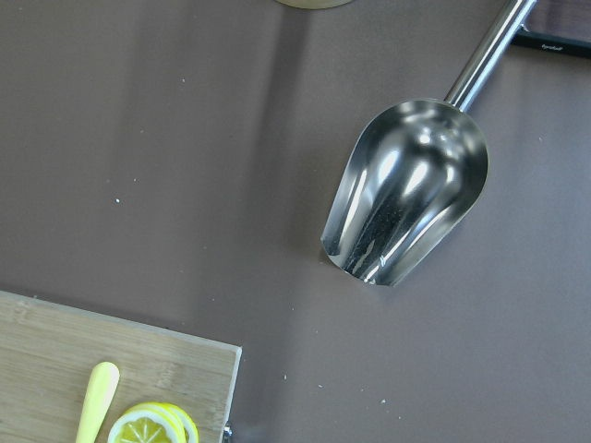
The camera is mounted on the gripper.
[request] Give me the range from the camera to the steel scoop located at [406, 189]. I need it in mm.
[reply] 327 mm
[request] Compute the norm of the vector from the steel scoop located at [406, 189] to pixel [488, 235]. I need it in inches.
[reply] 3.1 in
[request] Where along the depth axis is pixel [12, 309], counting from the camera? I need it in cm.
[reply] 35.3 cm
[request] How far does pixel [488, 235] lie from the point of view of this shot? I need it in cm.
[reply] 34.1 cm
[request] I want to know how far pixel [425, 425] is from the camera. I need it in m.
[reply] 0.338 m
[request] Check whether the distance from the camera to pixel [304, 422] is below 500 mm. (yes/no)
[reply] yes
